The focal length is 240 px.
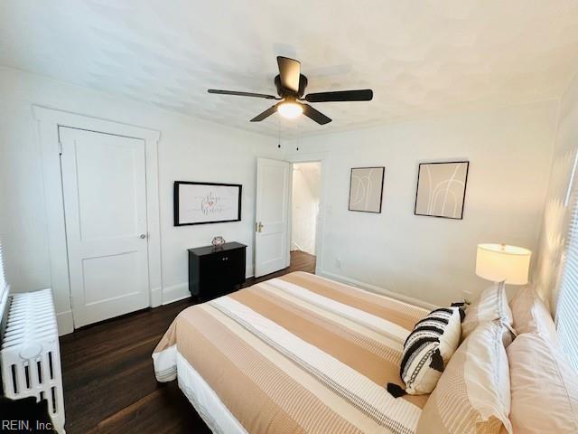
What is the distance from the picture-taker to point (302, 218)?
6.06 metres

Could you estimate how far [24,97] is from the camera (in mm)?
2055

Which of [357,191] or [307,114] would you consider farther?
[357,191]

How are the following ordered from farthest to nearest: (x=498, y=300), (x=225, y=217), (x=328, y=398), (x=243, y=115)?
(x=225, y=217)
(x=243, y=115)
(x=498, y=300)
(x=328, y=398)

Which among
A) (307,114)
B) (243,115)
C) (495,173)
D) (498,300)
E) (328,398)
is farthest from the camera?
(243,115)

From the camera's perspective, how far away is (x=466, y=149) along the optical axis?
2600 mm

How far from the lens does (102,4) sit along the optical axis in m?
1.25

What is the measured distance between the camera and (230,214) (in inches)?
144

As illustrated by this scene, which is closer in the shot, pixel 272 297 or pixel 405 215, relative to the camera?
pixel 272 297

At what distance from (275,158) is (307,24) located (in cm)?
288

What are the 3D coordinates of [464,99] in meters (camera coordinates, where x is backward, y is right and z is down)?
(-2.34, 1.72, -1.14)

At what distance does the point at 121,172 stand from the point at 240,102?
4.91ft

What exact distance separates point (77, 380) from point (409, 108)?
12.9ft

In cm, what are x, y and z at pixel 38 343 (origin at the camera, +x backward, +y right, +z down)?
(-139, -146, 73)

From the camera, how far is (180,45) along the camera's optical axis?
1.59m

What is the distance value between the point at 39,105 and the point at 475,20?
130 inches

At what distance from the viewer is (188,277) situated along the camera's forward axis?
331 centimetres

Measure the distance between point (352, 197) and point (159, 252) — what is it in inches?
107

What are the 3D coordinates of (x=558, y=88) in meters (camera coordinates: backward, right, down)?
(-1.99, 2.24, -1.07)

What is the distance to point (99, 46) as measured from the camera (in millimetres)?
1634

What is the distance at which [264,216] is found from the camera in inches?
160

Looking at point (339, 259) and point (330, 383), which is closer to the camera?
point (330, 383)

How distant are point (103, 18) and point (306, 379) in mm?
2240
